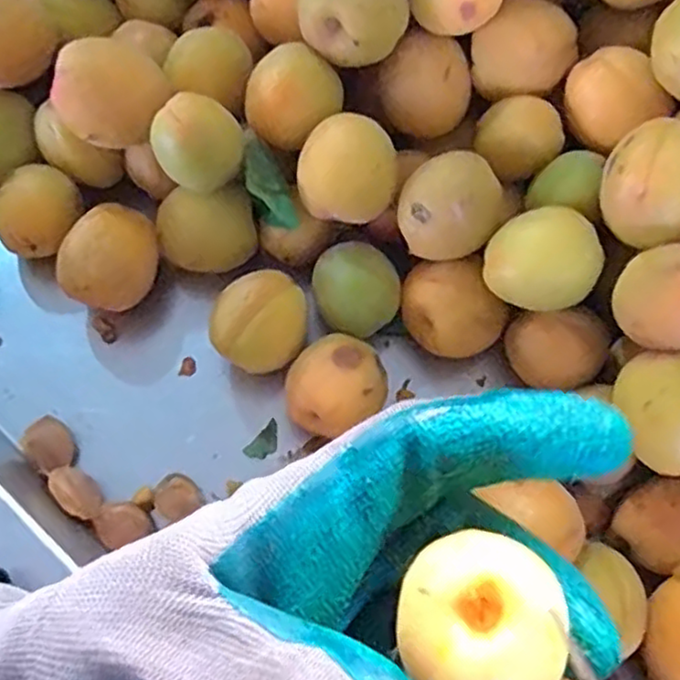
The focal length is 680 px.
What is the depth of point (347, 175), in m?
0.26
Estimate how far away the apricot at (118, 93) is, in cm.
27.8
